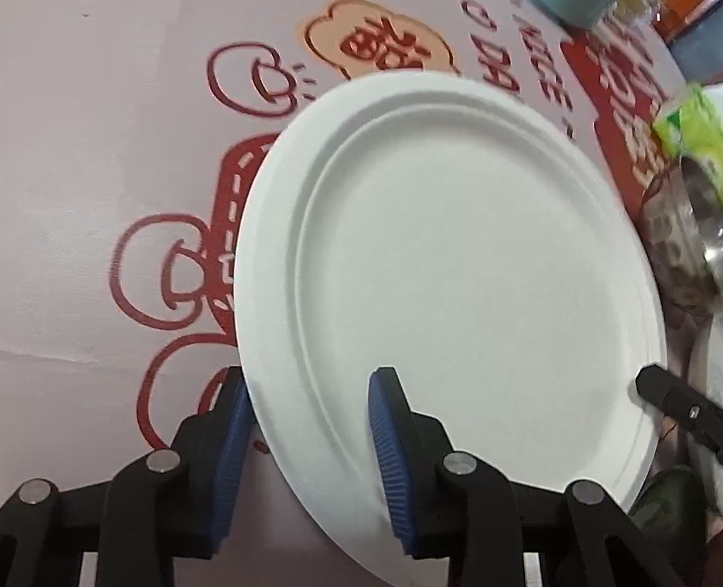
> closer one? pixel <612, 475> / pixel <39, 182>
Pixel <39, 182>
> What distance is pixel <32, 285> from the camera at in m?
0.110 m
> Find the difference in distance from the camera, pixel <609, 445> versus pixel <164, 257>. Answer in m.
0.058 m
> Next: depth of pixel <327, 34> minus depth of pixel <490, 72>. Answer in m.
-0.047 m
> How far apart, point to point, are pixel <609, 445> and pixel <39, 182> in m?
0.278 m
